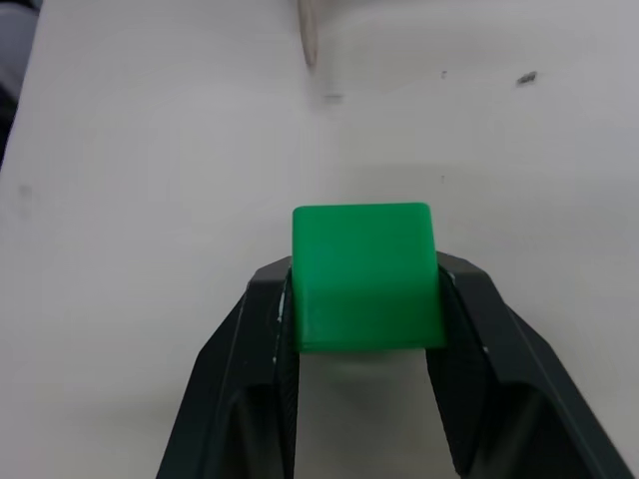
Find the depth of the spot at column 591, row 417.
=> ~6 cm
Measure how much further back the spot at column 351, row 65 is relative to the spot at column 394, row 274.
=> ~5 cm
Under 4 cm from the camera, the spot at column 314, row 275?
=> no
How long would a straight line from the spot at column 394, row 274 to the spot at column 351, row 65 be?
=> ~8 cm
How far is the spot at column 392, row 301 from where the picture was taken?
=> ~7 cm
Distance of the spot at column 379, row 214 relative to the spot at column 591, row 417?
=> ~5 cm
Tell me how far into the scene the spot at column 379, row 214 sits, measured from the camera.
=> ~8 cm
